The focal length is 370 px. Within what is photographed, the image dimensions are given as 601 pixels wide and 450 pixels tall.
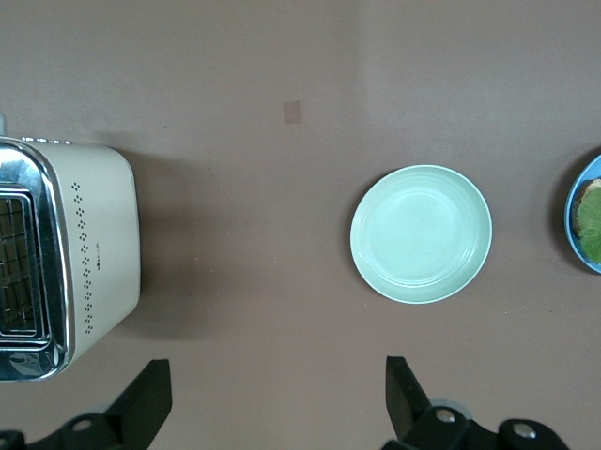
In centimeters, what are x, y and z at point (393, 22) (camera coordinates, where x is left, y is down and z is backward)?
(-12.0, -27.4, -47.7)

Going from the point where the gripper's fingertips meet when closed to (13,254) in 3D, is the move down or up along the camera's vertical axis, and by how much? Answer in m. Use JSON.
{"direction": "up", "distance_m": 0.036}

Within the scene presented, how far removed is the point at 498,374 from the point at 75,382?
0.669 metres

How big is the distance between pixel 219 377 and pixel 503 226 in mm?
488

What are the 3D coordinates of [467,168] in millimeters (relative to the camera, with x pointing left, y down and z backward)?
(-231, -86, -512)

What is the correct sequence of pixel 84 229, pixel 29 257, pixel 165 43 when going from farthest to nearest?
pixel 165 43 > pixel 84 229 > pixel 29 257

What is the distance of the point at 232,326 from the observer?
1.818 feet

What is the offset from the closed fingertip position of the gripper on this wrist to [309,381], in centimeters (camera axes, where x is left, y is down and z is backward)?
(-2.0, 17.8, -40.7)

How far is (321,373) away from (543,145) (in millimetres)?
467

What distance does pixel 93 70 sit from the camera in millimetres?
486

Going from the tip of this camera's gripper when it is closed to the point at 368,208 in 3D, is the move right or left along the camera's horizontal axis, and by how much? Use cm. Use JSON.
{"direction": "right", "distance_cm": 10.1}

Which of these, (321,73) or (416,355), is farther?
(416,355)

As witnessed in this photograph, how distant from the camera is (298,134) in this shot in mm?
503

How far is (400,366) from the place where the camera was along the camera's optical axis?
137 millimetres

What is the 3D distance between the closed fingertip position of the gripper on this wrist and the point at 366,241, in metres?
0.370

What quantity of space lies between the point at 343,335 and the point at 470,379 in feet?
0.716

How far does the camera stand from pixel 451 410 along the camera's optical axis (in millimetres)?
107

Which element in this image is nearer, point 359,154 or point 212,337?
point 359,154

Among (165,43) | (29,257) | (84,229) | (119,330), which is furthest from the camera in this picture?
(119,330)

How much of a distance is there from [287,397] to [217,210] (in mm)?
315

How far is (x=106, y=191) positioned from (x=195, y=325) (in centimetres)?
24.1

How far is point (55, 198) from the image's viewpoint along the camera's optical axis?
34.1 centimetres

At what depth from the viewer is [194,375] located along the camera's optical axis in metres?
0.569

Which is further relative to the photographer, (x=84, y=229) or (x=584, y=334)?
(x=584, y=334)

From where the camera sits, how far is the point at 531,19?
1.567 feet

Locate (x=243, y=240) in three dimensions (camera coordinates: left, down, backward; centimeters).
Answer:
(8.7, 1.7, -53.0)

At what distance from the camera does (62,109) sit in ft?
1.623
